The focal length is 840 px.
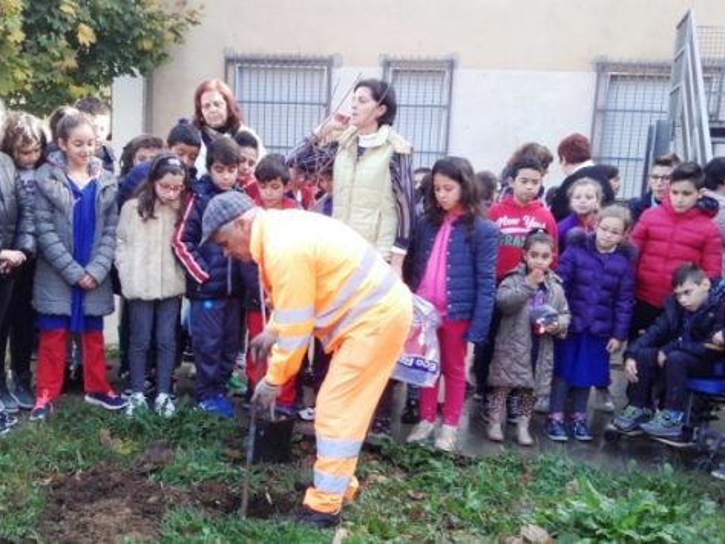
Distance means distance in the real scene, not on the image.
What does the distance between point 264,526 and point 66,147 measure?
105 inches

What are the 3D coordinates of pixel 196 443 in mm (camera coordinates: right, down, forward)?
(-942, 977, 4733)

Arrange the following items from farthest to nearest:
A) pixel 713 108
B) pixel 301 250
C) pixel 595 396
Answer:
pixel 713 108 > pixel 595 396 > pixel 301 250

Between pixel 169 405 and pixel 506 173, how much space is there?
3434 millimetres

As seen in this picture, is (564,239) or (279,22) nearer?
(564,239)

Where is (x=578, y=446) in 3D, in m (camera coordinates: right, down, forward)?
(1.35, 1.09, 5.33)

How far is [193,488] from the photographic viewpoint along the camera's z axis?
13.8ft

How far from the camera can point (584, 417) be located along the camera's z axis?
18.1 feet

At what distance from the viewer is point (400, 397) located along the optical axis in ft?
19.9

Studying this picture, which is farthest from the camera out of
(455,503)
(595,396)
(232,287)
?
(595,396)

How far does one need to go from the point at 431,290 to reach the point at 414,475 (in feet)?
3.58

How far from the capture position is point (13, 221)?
4830 millimetres

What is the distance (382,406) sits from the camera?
17.2 feet

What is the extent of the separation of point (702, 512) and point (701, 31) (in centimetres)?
805

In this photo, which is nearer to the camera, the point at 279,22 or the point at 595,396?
the point at 595,396

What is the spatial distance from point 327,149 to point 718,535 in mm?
3033

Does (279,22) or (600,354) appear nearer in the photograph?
(600,354)

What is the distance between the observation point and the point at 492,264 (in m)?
4.98

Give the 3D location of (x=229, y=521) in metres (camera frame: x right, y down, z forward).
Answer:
(-0.61, 1.15, 3.82)

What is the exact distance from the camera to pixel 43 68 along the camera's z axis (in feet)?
29.7

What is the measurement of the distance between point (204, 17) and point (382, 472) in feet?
27.1

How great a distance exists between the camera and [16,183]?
4.87 meters

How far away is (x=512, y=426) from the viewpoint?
5628 mm
